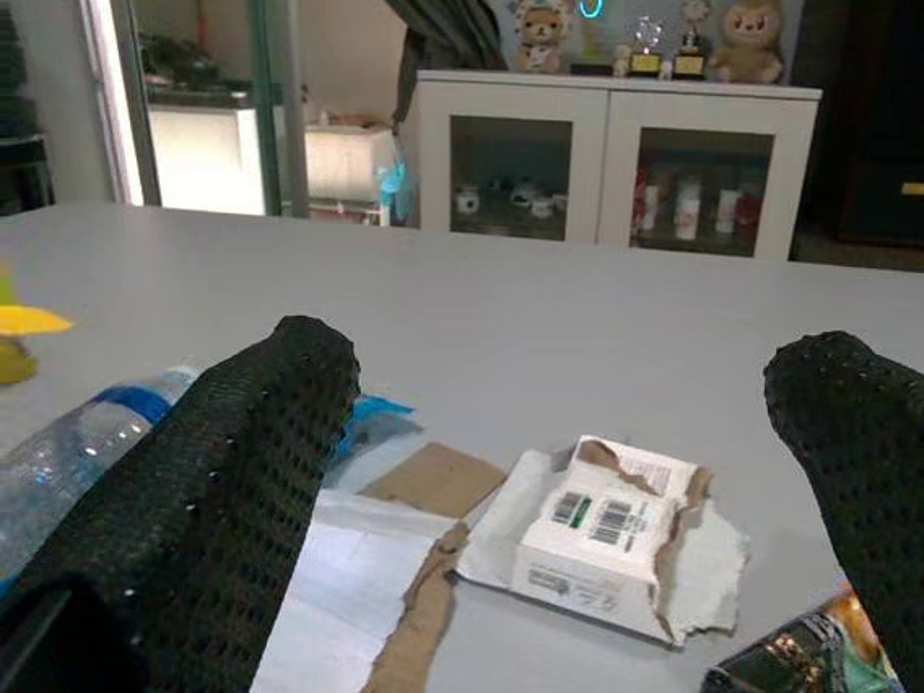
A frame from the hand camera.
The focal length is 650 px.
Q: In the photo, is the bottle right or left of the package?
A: Left
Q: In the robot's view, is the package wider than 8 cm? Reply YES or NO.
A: YES
